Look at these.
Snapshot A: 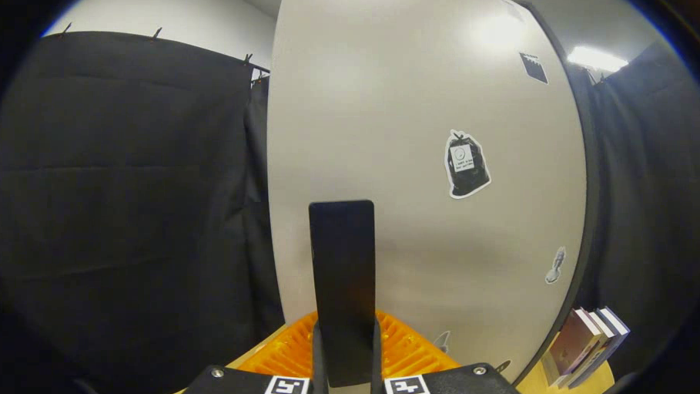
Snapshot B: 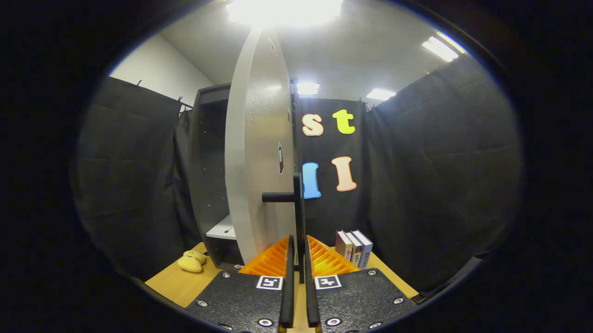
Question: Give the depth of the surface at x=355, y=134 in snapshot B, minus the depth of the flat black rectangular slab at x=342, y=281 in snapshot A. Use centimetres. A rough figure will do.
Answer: 116 cm.

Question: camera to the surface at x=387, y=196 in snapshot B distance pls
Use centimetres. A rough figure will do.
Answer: 97 cm.

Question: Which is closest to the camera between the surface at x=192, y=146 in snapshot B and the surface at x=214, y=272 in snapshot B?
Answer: The surface at x=192, y=146 in snapshot B.

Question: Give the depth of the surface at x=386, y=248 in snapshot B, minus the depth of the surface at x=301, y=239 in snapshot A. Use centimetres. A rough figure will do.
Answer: 72 cm.

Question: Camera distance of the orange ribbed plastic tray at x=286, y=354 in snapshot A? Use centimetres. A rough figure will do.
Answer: 9 cm.

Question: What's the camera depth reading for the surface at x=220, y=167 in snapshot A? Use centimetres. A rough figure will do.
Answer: 111 cm.

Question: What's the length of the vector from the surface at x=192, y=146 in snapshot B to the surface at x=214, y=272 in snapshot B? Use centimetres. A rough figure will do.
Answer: 71 cm.

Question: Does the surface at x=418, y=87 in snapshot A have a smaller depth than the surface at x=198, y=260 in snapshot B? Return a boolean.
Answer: True

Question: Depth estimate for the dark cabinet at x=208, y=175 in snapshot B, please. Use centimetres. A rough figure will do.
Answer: 57 cm.

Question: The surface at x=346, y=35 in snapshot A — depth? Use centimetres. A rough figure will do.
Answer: 14 cm.

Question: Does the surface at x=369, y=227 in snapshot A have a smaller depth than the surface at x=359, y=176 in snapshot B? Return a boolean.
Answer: True

